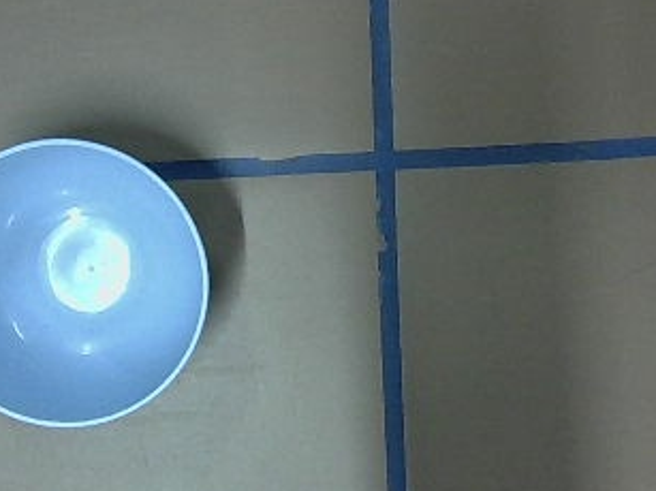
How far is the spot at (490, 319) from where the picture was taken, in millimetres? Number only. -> 517
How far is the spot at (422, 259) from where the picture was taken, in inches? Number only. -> 20.2
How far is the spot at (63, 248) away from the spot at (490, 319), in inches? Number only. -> 8.8
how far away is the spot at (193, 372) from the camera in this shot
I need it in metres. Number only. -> 0.520
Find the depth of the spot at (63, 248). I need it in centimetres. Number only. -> 50.7
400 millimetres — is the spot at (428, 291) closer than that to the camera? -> No
